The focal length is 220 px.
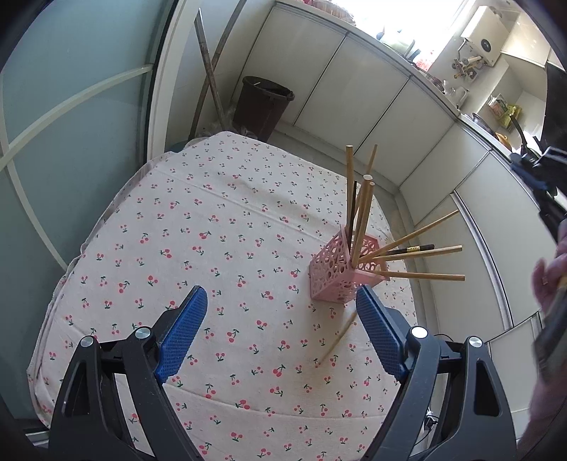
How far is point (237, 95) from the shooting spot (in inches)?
40.67

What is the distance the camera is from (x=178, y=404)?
0.163 meters

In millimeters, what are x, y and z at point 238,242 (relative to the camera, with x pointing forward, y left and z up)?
(333, 69, -16)

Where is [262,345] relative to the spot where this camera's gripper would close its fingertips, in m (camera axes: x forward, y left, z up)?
(0.121, 0.027, -0.110)

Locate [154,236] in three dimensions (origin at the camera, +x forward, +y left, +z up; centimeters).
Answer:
(27.5, 18.4, -0.6)

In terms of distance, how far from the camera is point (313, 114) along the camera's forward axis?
109.2 centimetres

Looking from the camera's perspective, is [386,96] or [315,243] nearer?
[315,243]

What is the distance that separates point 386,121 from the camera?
102.7 cm

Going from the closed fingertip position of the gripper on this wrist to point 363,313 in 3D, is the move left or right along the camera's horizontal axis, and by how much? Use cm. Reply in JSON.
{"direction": "right", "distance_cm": 4.1}

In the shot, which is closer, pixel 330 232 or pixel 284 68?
pixel 330 232

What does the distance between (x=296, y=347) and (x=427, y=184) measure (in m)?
1.218

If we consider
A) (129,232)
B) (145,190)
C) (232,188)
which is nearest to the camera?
(129,232)

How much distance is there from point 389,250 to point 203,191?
321 millimetres

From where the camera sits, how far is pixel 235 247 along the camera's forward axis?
0.325 m

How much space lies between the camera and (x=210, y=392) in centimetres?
18.9

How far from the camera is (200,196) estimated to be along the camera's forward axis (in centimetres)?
35.3

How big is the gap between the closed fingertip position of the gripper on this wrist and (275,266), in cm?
20.7

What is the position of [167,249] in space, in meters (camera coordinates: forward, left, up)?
(0.274, 0.161, -0.024)

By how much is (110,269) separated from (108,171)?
177mm

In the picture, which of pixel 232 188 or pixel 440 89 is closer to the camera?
pixel 232 188

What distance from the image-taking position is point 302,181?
0.497 m

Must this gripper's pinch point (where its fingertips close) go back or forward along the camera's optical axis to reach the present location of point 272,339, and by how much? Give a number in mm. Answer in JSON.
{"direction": "forward", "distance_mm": 131}

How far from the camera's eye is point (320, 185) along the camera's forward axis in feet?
1.705

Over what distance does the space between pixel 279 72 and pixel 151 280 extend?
114.4cm

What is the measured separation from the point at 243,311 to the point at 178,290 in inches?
3.51

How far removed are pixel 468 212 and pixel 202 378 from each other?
1.103 meters

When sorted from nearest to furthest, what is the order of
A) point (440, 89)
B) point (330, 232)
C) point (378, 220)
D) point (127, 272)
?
point (127, 272), point (330, 232), point (378, 220), point (440, 89)
